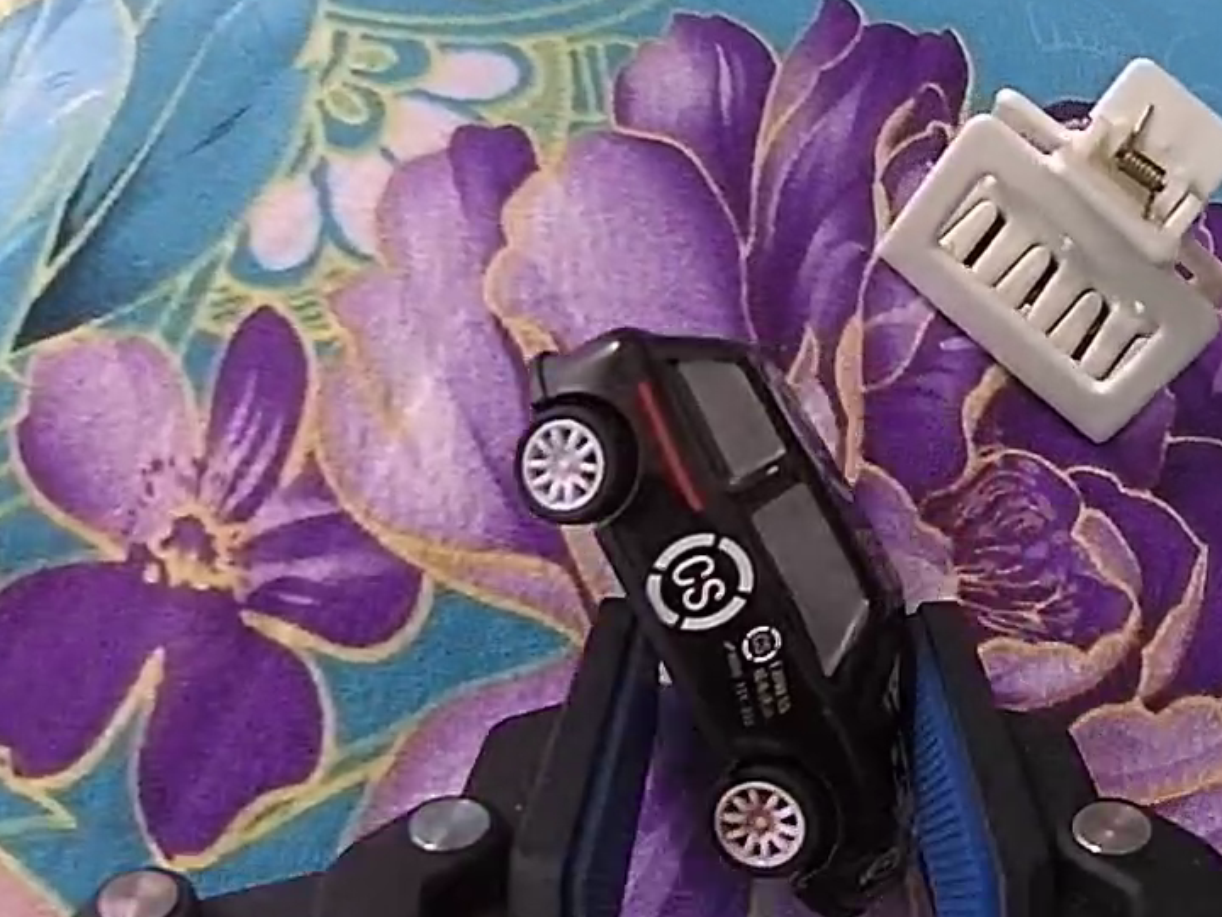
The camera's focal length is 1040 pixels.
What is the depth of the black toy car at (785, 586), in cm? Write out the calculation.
Actual size ~ 2.6 cm
Opposite edges: (659, 657), (866, 541)
Size in the image = sqrt((866 - 659)**2 + (657 - 541)**2) = 237 px
Depth = focal length * actual size / size in the image = 1040 * 2.6 / 237 = 11.4 cm
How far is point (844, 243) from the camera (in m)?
0.178
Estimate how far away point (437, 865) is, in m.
0.072
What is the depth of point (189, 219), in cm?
14.4
